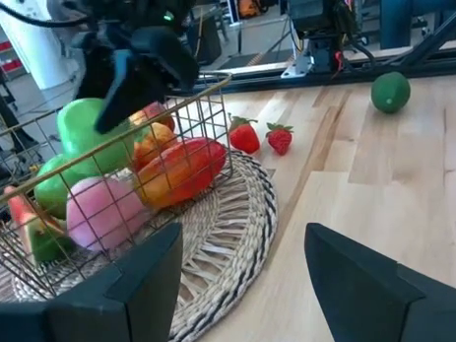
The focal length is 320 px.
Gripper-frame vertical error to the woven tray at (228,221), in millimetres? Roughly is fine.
95 millimetres down

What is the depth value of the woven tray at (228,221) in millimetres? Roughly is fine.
Approximately 328 millimetres

